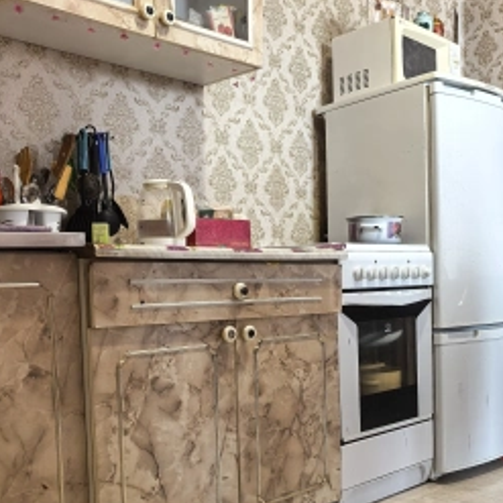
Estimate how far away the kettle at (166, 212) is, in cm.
191.3
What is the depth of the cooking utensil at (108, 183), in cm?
191.7
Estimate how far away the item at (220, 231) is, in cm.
196.5
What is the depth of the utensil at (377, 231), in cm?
242.6
